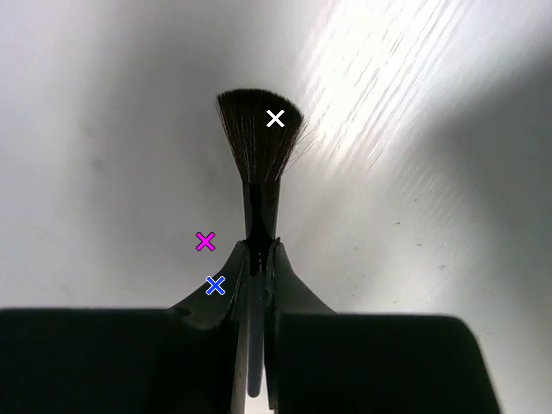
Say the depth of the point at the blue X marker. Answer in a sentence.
I'd estimate 96 millimeters.
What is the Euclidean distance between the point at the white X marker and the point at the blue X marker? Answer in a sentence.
That's roughly 67 millimeters.
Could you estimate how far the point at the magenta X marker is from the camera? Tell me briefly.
170 millimeters, roughly.
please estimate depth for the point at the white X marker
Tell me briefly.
Approximately 127 millimeters.
